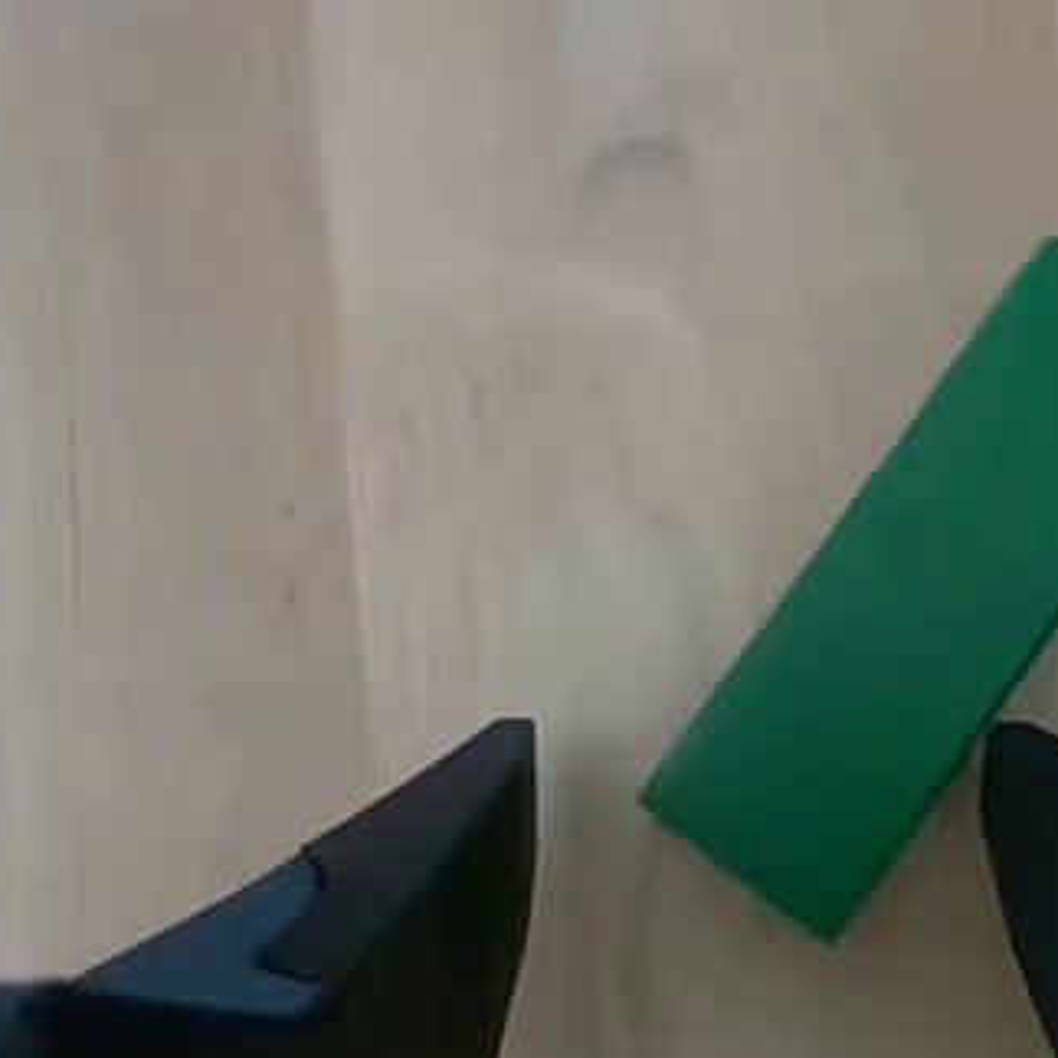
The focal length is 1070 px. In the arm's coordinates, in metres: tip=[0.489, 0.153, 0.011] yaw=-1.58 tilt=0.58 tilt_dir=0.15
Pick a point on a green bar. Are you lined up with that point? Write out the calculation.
Green bar: pixel (817, 755)
Going straight down, the gripper lands at: (767, 784)
Gap right in the image ≈ 0.005 m
Gap up in the image ≈ 0.002 m
Image right, in the arm's axes = (cos(yaw), sin(yaw)) = (cos(-1.58), sin(-1.58)) = (-0.009, -1.000)
Image up, in the arm's axes = (-sin(yaw), cos(yaw)) = (1.000, -0.009)
Move = gap right × image right + gap up × image up = 0.005 × (-0.009, -1.000) + 0.002 × (1.000, -0.009) = (0.002, -0.005) m
Goal = tip + move = (0.489, 0.153) + (0.002, -0.005) = (0.491, 0.148) m
Distance to move = √(0.002² + (-0.005)²) = 0.005 m
Lined up (within 0.02 m)? 0.005 < 0.02, so yes
